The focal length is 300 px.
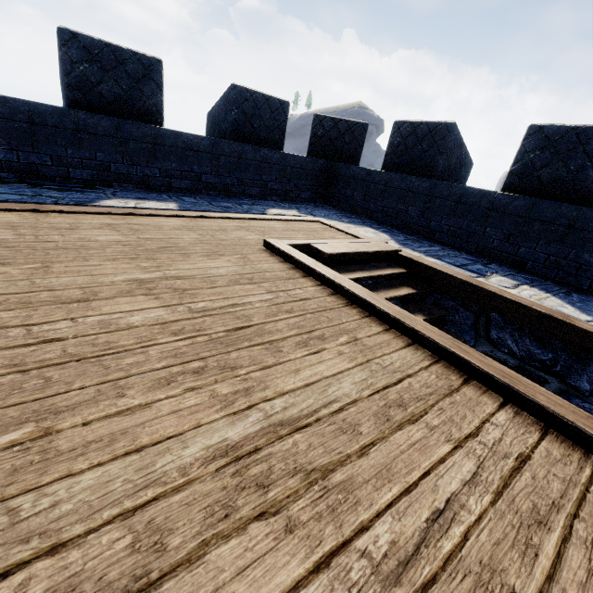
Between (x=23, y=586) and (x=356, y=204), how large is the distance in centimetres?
704

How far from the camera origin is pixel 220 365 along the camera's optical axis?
1.42 metres

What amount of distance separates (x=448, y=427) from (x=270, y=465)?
2.71 ft

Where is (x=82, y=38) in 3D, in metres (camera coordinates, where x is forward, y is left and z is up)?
(4.20, 3.02, 3.65)

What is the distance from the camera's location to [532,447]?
1.31 metres

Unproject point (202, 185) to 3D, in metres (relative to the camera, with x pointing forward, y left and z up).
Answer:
(5.75, 1.82, 2.15)

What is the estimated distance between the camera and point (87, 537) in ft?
2.47

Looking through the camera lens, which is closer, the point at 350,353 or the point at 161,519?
the point at 161,519

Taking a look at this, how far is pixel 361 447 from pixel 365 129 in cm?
770

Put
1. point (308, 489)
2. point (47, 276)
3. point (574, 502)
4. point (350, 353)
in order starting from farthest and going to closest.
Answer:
point (47, 276), point (350, 353), point (574, 502), point (308, 489)

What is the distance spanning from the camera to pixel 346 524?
89 cm

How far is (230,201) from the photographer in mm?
5613

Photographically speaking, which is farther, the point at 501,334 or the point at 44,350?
the point at 501,334

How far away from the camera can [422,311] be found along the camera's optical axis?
360 centimetres

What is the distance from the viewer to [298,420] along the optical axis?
1208 millimetres

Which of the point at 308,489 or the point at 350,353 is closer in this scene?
the point at 308,489

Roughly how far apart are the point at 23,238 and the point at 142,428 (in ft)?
7.56

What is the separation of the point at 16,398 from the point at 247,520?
94 centimetres

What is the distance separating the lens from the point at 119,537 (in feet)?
2.51

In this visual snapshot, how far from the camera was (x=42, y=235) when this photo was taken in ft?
8.19

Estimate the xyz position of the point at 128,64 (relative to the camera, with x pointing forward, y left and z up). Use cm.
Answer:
(459, 260, 359)

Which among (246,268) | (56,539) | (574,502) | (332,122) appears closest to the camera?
(56,539)

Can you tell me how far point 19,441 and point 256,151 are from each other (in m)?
6.15
